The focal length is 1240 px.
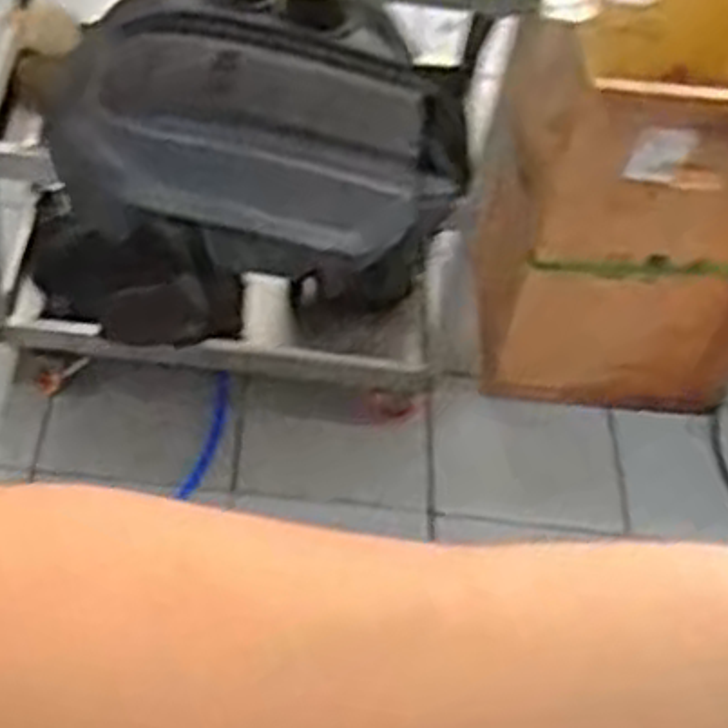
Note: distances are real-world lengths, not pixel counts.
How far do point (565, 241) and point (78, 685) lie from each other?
69.09 inches

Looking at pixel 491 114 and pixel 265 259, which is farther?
pixel 491 114

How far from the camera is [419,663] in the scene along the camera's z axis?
0.673 feet

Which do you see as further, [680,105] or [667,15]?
[667,15]

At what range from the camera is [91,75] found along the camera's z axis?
68.64 inches

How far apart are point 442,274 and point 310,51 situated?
421 millimetres

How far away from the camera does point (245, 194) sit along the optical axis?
1676 millimetres

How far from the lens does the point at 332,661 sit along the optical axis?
0.211m

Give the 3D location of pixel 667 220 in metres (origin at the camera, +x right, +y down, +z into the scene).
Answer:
(0.457, -0.217, 1.930)

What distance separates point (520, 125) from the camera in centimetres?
192.5

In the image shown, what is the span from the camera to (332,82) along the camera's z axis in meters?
1.789

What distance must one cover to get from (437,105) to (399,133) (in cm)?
6.6

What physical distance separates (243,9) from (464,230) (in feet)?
1.633

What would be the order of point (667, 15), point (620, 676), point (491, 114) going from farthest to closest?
1. point (667, 15)
2. point (491, 114)
3. point (620, 676)

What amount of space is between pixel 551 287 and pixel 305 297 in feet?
1.301

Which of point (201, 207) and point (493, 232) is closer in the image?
point (201, 207)

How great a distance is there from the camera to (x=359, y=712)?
0.207 meters

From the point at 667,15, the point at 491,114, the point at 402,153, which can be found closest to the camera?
the point at 402,153

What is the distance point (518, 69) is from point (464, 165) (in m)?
0.248

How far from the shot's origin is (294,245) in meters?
1.595

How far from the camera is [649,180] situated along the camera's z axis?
1.884 m

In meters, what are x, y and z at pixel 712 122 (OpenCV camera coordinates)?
(0.494, -0.344, 1.826)

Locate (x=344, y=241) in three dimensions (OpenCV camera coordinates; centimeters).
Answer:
(-2.6, -15.5, 158.1)
